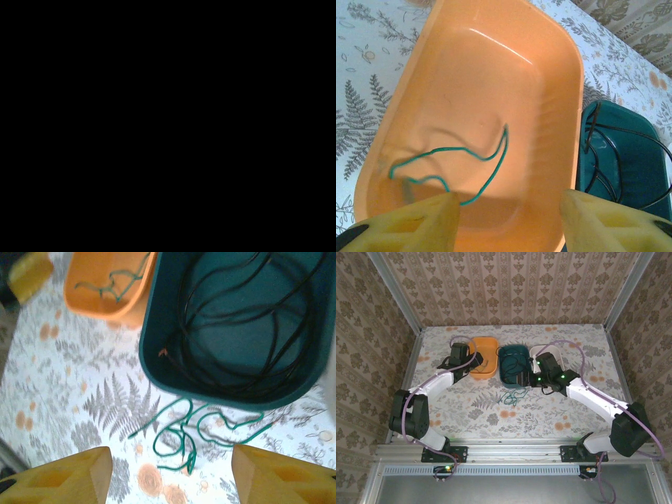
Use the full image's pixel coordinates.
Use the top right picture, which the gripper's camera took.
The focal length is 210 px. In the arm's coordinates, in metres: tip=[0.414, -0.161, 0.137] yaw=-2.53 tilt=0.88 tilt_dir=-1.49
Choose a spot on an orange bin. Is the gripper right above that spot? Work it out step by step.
Orange bin: pixel (575, 68)
Where the gripper would land: (444, 193)
Gap right in the image ≈ 0.118 m
Gap up in the image ≈ 0.128 m
Image right, in the arm's axes = (cos(yaw), sin(yaw)) = (cos(-2.53), sin(-2.53)) = (-0.819, -0.574)
Image up, in the arm's axes = (-sin(yaw), cos(yaw)) = (0.574, -0.819)
Move = gap right · image right + gap up · image up = 0.118 · (-0.819, -0.574) + 0.128 · (0.574, -0.819) = (-0.023, -0.173) m
New position = tip + move = (0.414, -0.161) + (-0.023, -0.173) = (0.391, -0.334) m
Length of the move = √((-0.023)² + (-0.173)²) = 0.175 m
Lined up (within 0.02 m)? 0.175 ≥ 0.02, so no
